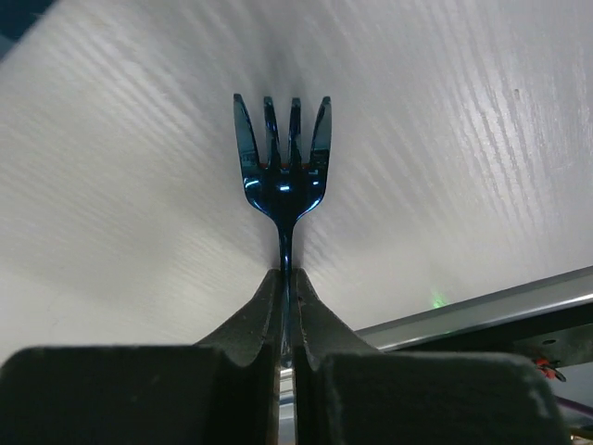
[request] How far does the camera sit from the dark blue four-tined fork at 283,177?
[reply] 10.2 cm
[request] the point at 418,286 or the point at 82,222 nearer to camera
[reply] The point at 82,222
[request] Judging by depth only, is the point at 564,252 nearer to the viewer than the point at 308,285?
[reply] No
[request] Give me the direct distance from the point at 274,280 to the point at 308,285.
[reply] 1.3 cm
